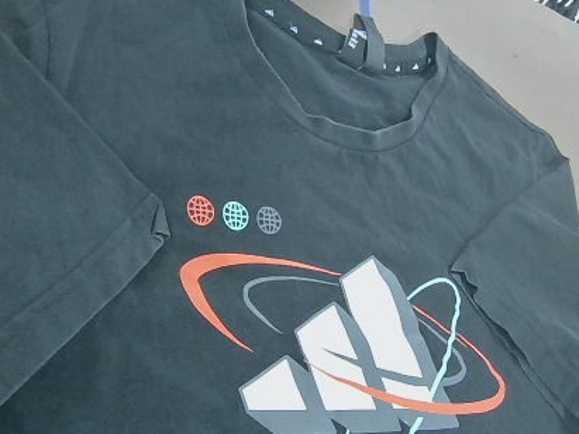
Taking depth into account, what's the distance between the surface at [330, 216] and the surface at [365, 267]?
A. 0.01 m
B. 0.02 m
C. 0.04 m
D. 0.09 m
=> C
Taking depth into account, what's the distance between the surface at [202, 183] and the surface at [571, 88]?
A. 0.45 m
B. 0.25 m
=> A
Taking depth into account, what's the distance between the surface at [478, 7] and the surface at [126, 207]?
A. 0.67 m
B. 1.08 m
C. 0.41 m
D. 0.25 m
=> C
